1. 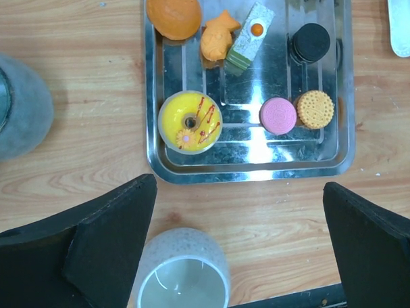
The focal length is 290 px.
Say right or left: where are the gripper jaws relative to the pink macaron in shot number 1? left
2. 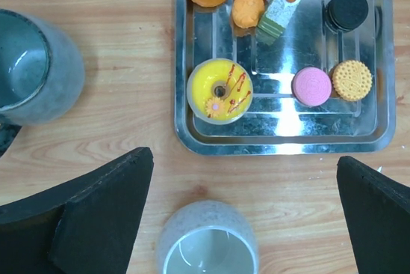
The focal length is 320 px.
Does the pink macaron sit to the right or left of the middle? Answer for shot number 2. right
